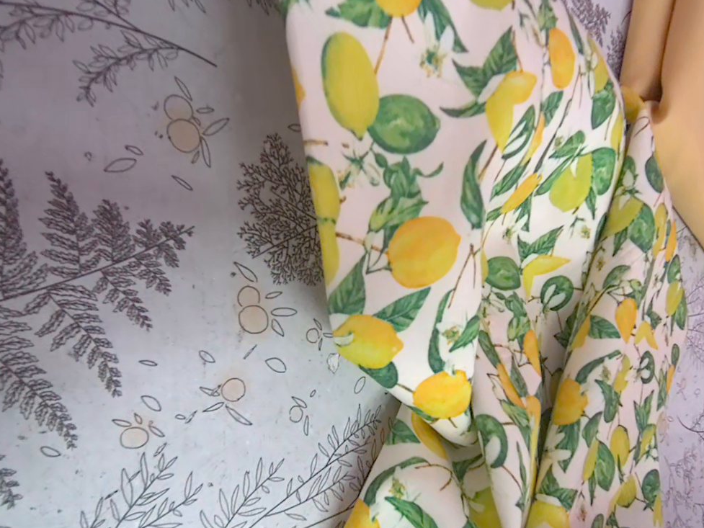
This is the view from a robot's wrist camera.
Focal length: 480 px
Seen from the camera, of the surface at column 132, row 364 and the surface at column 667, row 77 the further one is the surface at column 667, row 77.
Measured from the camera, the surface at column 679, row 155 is 0.292 metres away.
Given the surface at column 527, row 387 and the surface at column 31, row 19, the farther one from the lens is the surface at column 527, row 387.
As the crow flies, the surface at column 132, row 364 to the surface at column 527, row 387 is 0.157 metres.
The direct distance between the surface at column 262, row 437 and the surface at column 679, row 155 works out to 0.285 metres.
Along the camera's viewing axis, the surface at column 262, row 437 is 0.169 metres out.
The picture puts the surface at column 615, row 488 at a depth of 0.243 metres.
